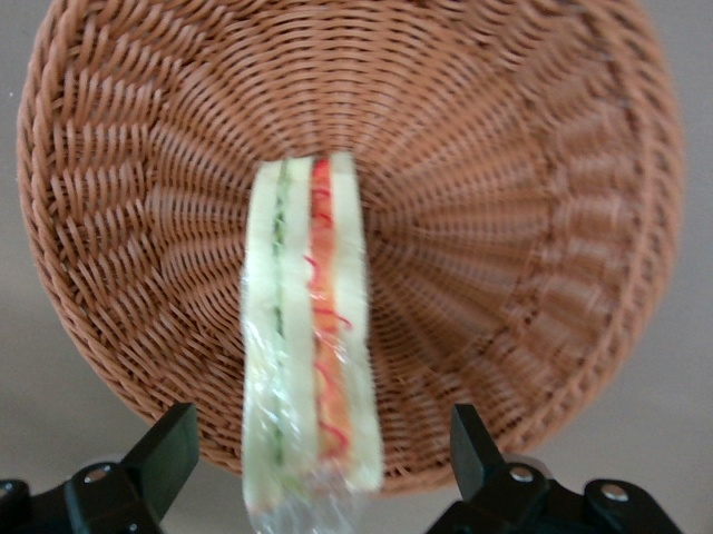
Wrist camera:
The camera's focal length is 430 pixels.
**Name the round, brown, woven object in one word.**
Basket

**From the camera, how far is the basket at x=524, y=223? Tell me briefly.**
It's roughly 0.227 meters from the lens.

**Q: distance between the sandwich at x=306, y=377 and pixel x=50, y=325? Tell me briefly.**
Approximately 0.220 meters.

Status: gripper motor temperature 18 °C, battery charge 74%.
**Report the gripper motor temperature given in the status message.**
The gripper motor temperature is 18 °C.

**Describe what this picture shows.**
A plastic-wrapped white-bread sandwich with red and green fillings lies in a round brown wicker basket, with two black gripper fingers at the bottom of the view.

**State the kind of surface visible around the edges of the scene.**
A plain grey surface

